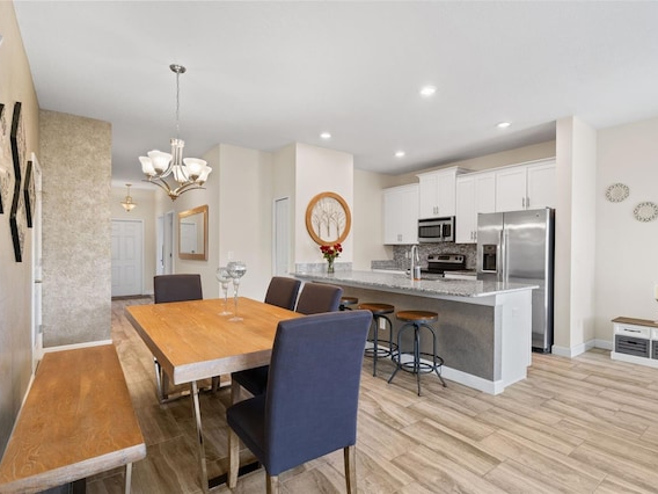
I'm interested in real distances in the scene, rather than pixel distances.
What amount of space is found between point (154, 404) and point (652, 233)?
522 cm

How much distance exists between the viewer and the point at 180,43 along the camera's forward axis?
2.54m

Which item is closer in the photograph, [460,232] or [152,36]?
[152,36]

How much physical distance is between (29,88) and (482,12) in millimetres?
3513

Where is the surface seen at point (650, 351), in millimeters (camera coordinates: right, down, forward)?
(3327, 1086, 3607)

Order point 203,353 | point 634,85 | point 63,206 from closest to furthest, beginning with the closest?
point 203,353 → point 634,85 → point 63,206

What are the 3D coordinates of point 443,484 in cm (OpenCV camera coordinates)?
(59, 121, 181)

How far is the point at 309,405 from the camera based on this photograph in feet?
4.63

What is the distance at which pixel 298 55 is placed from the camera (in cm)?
267

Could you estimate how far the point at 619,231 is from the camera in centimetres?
411

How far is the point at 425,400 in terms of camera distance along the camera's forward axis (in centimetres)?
279

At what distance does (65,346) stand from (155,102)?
9.21ft

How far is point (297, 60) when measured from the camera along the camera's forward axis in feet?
9.02

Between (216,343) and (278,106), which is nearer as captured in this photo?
(216,343)

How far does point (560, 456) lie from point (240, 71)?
3.48 metres

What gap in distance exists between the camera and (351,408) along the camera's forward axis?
1.55 metres

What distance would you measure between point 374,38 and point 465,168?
3.55 meters

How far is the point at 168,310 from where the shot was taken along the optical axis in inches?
102

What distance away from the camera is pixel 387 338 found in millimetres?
3966

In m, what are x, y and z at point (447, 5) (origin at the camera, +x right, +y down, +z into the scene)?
(0.71, -1.44, 2.10)

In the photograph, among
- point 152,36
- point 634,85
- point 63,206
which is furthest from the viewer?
point 63,206

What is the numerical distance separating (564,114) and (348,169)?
2.82 meters

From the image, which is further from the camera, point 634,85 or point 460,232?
point 460,232
